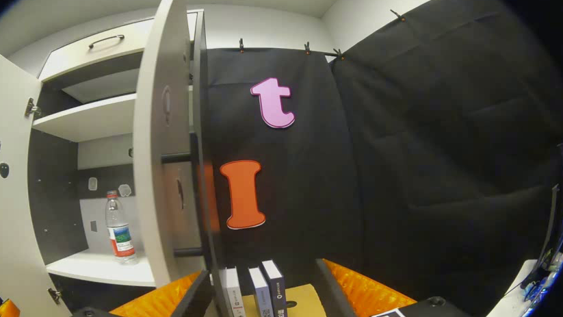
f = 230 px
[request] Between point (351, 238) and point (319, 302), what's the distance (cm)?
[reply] 38.1 centimetres
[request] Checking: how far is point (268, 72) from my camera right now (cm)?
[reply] 108.1 centimetres
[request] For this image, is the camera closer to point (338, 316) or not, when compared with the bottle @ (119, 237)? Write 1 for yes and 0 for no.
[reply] 1
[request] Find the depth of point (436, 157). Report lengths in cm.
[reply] 70.4 centimetres
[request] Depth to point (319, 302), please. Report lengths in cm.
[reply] 72.7 centimetres
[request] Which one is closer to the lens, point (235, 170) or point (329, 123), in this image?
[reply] Point (235, 170)
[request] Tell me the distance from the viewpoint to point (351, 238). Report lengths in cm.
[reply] 96.6 centimetres
